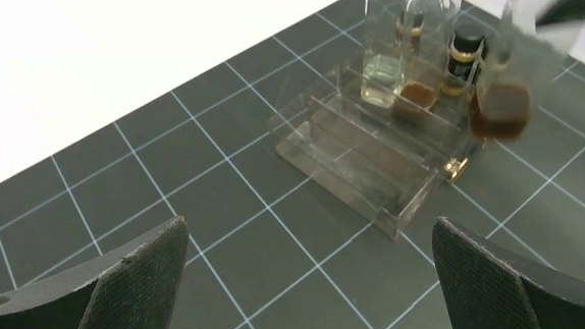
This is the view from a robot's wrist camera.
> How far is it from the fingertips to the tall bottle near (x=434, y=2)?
0.405 meters.
